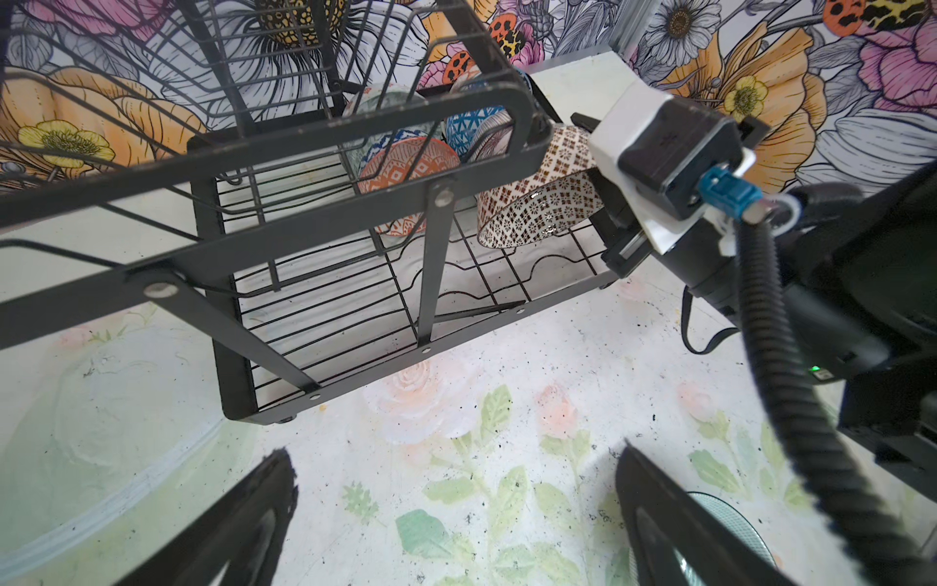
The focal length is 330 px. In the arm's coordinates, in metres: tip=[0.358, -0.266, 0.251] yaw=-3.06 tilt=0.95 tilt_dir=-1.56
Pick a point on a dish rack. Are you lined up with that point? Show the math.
Dish rack: pixel (330, 302)
Going straight down, the gripper lands at: (428, 468)
Gap right in the image ≈ -0.108 m
Gap up in the image ≈ 0.145 m
Image right, in the arm's axes = (cos(yaw), sin(yaw)) = (cos(-3.06), sin(-3.06)) = (-0.997, -0.082)
Image up, in the arm's axes = (-sin(yaw), cos(yaw)) = (0.082, -0.997)
Move = gap right × image right + gap up × image up = -0.108 × (-0.997, -0.082) + 0.145 × (0.082, -0.997) = (0.120, -0.136) m
Target = tip + move = (0.358, -0.266) + (0.120, -0.136) = (0.478, -0.402) m
Length of the move = √(0.120² + (-0.136)²) = 0.181 m
Lined up (within 0.02 m)? 0.181 ≥ 0.02, so no
